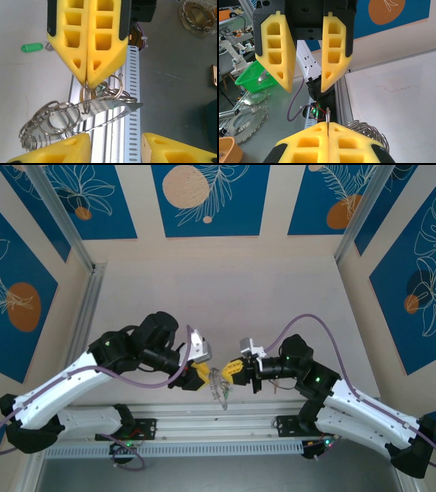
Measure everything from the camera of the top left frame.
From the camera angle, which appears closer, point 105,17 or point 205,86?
point 105,17

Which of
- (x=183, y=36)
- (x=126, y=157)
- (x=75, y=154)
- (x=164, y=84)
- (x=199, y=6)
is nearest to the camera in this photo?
(x=75, y=154)

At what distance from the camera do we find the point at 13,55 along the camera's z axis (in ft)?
1.292

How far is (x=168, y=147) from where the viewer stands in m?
0.073

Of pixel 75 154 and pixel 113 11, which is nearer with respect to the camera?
pixel 75 154

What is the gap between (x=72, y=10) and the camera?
0.345 feet

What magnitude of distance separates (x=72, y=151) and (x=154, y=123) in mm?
385

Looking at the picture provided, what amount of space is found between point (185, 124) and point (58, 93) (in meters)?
0.326

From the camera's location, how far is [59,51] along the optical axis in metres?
0.107

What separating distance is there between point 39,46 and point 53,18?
0.339 m

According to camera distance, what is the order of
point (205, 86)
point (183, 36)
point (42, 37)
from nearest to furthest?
point (42, 37), point (205, 86), point (183, 36)

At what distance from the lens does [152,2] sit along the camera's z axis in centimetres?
14.5

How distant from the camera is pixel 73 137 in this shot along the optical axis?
0.086 meters

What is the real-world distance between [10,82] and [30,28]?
149 millimetres

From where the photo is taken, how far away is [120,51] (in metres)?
0.106

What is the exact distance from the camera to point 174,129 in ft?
1.430

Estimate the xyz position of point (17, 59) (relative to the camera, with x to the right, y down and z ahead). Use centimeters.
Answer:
(-20.4, -4.8, 39.2)

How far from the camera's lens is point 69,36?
0.110 meters

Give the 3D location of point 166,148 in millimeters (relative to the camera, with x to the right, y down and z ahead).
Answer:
(24, 28, 72)

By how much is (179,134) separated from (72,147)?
1.378ft

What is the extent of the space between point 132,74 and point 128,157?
0.205 m

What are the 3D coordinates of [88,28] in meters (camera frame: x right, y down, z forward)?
(-0.012, -0.032, 0.105)

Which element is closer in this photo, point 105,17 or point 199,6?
point 105,17
